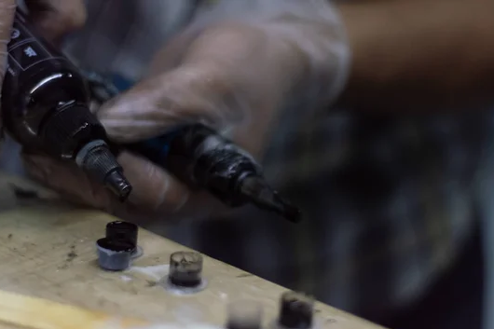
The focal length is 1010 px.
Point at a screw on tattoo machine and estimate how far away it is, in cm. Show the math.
Pixel: (205, 160)
Edges: (88, 75), (298, 218)
Apparent span = √((298 - 88)² + (218 - 75)²) = 254 px
Physical span ≈ 12.0 cm
Depth = focal length × physical span / apparent span = 1010 × 12.0 / 254 = 47.7 cm
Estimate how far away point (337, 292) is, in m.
0.675
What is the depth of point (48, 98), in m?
0.447
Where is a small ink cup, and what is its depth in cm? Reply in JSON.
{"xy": [245, 318], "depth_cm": 37.7}
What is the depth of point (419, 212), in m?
0.699
